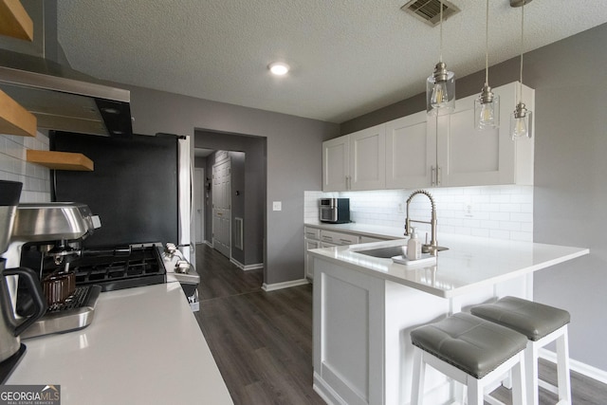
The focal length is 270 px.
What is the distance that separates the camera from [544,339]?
133 cm

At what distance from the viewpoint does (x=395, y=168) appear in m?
2.97

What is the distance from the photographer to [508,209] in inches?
91.3

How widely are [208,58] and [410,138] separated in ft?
6.74

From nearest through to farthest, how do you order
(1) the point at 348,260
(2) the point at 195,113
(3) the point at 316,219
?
1. (1) the point at 348,260
2. (2) the point at 195,113
3. (3) the point at 316,219

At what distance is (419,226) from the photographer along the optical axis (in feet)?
9.89

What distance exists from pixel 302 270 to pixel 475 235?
7.41 ft

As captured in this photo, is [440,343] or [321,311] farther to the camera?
[321,311]

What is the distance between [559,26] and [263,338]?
327 cm

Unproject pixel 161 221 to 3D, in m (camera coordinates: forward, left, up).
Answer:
(2.02, 1.06, -0.14)

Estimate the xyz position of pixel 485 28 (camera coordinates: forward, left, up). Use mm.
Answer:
(1874, -1263, 1207)

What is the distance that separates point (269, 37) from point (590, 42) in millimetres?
2260

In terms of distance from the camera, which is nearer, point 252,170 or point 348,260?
point 348,260

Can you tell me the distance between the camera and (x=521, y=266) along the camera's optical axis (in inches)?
53.6

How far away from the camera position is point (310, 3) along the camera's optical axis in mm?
1630

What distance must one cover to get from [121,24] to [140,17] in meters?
0.18

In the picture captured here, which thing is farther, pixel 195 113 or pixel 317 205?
pixel 317 205

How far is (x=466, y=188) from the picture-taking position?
8.57 ft

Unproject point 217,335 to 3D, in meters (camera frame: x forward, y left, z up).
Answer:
(2.46, 0.78, -1.21)

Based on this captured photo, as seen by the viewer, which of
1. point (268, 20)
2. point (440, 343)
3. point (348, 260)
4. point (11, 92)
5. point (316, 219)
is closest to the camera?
point (11, 92)

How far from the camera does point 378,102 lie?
11.1ft

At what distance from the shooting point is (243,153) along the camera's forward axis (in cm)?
488

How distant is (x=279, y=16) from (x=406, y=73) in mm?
1396
